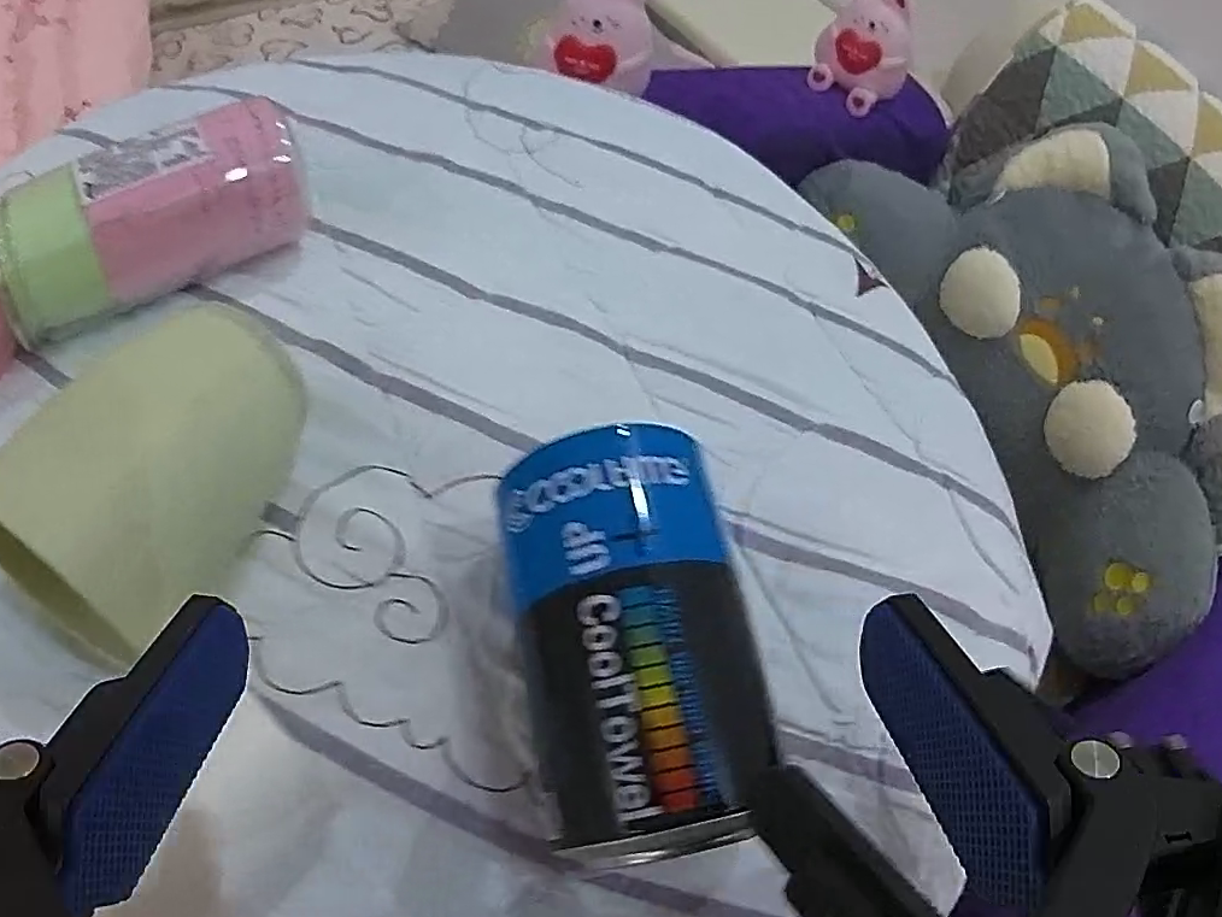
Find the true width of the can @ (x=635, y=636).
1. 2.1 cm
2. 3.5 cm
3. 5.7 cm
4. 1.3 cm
3. 5.7 cm
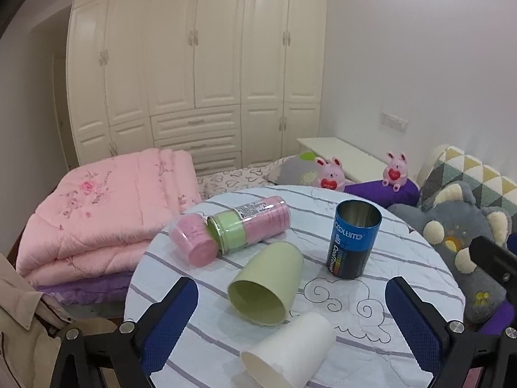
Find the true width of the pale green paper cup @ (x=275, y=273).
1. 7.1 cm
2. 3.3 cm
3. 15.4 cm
1. 7.1 cm
